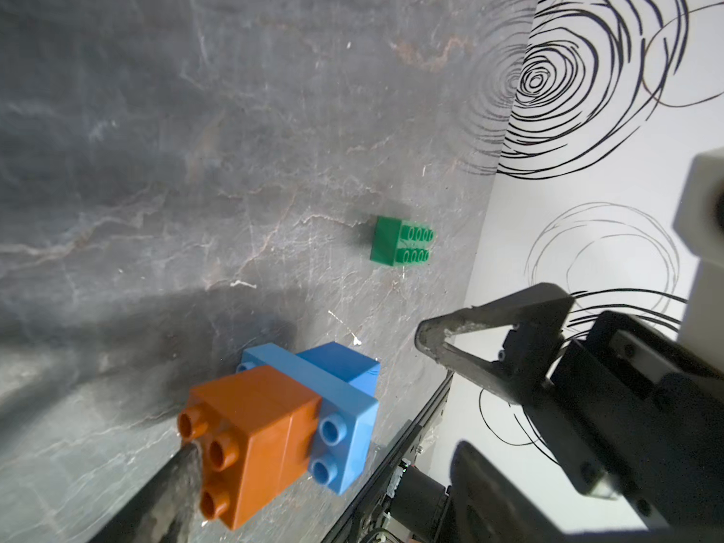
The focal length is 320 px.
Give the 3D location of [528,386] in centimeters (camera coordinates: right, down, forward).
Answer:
(9.2, 6.1, 19.3)

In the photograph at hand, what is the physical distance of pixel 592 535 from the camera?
8.5 cm

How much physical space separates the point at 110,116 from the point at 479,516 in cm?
13.6

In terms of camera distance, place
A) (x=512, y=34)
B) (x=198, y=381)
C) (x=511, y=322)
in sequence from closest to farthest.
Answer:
1. (x=198, y=381)
2. (x=511, y=322)
3. (x=512, y=34)

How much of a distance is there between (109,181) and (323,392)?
9.9 cm

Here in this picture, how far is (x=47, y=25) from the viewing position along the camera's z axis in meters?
0.067

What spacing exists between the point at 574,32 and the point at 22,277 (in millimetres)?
744

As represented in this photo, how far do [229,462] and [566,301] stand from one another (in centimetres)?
16.9

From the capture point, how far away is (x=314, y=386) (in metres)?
0.128

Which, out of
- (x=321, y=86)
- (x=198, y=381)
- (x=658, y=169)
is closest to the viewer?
(x=198, y=381)

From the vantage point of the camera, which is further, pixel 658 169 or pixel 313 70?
pixel 658 169

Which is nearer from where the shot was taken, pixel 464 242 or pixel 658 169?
pixel 464 242

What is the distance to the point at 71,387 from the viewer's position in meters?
0.087

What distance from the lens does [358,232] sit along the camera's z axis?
0.218 m

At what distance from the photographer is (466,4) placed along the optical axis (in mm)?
286

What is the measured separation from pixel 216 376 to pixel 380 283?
0.158 m

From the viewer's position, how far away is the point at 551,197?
23.58 inches

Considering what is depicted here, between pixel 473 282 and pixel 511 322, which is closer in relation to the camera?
pixel 511 322

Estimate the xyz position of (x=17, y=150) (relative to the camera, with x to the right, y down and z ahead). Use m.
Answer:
(-0.081, -0.027, 0.066)

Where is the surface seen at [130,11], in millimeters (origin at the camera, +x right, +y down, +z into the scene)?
(-63, -66, 80)

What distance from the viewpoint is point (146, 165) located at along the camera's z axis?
0.302ft

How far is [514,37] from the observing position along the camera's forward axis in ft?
1.516

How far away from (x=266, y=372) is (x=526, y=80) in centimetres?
66.8
